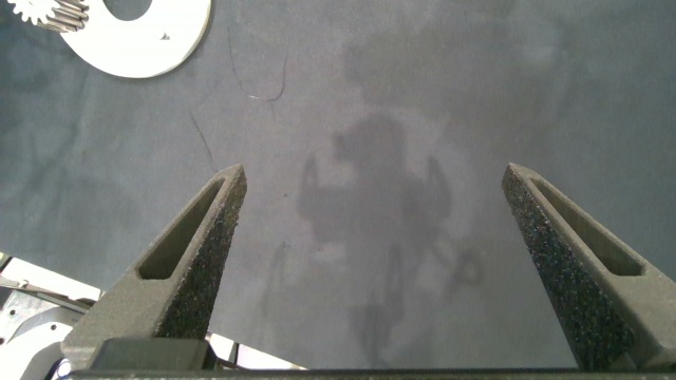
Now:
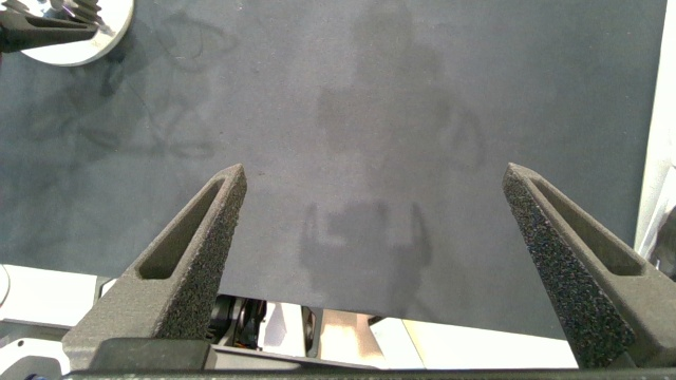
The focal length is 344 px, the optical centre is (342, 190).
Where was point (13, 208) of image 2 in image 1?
[55, 215]
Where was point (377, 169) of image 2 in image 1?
[445, 276]
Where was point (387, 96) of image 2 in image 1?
[481, 203]
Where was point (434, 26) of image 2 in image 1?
[564, 136]
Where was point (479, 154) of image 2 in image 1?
hidden
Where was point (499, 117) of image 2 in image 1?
hidden
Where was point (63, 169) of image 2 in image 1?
[109, 189]
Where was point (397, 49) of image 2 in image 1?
[511, 152]
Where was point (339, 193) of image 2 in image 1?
[397, 289]
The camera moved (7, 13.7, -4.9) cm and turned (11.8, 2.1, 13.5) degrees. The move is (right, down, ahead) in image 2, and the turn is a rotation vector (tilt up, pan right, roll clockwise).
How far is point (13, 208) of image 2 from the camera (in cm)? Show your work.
Same point in image 1: (55, 215)
Lens distortion: small
Corrected for the turn = (55, 215) rotated by (-11.8, -2.1, -13.5) degrees = (39, 366)
Disparity in y = 366 − 208 = 158 px
Pixels from centre = 366 − 190 = 176 px
Depth = (focal length × move down − pixels from centre × move ahead) / disparity = (344 × 13.7 − 176 × (-4.9)) / 158 = (4712.8 − (-862.4)) / 158 = 5575.2 / 158 = 35.3 cm
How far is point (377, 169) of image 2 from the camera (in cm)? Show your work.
Same point in image 1: (445, 276)
Lens distortion: small
Corrected for the turn = (445, 276) rotated by (-11.8, -2.1, -13.5) degrees = (465, 327)
Disparity in y = 327 − 169 = 158 px
Pixels from centre = 327 − 190 = 137 px
Depth = (focal length × move down − pixels from centre × move ahead) / disparity = (344 × 13.7 − 137 × (-4.9)) / 158 = (4712.8 − (-671.3)) / 158 = 5384.1 / 158 = 34.1 cm
